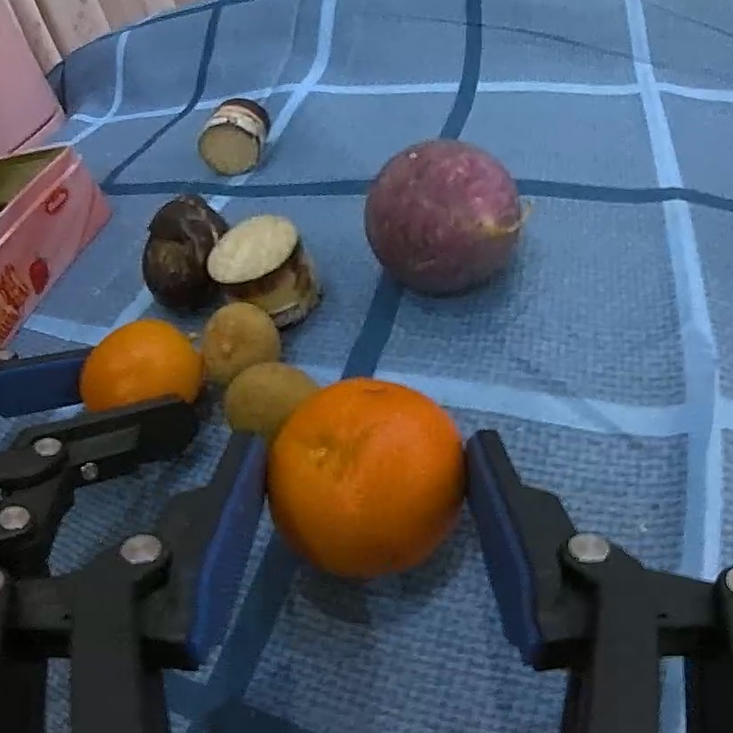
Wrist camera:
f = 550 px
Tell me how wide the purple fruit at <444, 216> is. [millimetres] About 49 mm, judging by the image.
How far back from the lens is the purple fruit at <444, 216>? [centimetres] Depth: 15.6 cm.
